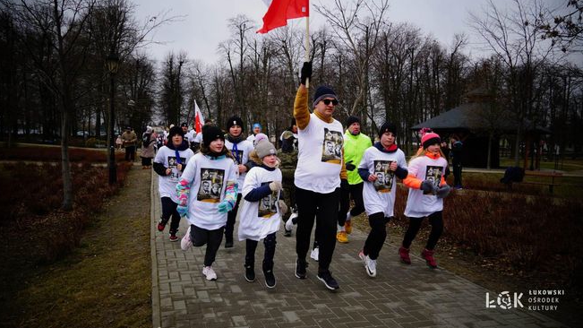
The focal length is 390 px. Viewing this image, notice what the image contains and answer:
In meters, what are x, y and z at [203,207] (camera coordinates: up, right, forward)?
(-0.56, -1.12, 4.99)

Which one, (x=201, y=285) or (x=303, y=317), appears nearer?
(x=303, y=317)

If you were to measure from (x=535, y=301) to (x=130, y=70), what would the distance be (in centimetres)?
2284

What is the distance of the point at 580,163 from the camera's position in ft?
137

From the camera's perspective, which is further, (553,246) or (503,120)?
(503,120)

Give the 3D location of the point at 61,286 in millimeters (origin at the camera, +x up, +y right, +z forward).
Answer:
(-1596, -3005, 5091)

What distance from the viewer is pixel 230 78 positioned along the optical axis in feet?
194

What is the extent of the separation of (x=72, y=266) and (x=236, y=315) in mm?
3297

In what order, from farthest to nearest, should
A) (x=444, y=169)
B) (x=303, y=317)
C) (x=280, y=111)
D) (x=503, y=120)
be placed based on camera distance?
(x=280, y=111) > (x=503, y=120) > (x=444, y=169) > (x=303, y=317)

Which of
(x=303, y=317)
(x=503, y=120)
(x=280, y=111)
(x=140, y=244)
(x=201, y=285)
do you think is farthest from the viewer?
(x=280, y=111)

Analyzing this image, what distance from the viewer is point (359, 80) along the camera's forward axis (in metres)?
13.9

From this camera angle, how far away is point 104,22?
12.6 m

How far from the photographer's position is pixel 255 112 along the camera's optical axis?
43.9m

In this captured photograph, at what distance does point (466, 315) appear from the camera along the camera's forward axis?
4.17 m

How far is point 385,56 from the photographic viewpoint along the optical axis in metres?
40.7

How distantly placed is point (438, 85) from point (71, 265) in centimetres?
4643

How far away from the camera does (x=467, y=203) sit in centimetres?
945

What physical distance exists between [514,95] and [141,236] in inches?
726

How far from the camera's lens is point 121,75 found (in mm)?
19612

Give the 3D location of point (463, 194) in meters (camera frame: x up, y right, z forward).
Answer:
(-0.86, 4.94, 11.18)

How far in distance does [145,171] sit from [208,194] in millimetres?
14465

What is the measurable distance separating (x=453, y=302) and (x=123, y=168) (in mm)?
16319

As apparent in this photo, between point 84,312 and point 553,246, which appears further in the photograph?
point 553,246
